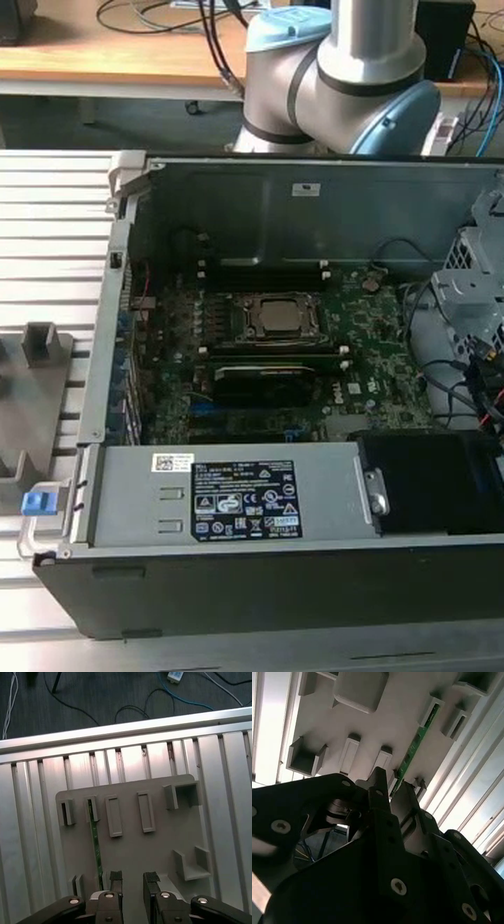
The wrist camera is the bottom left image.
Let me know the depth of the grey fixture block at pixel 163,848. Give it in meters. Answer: about 0.304 meters
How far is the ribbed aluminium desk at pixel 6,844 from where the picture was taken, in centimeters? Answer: about 30.1 centimeters
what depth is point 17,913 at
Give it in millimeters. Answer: about 297 millimeters
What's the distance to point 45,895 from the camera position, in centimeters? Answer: about 30.1 centimeters
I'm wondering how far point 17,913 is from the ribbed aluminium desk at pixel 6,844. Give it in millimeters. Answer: about 103 millimeters
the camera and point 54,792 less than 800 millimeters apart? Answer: yep
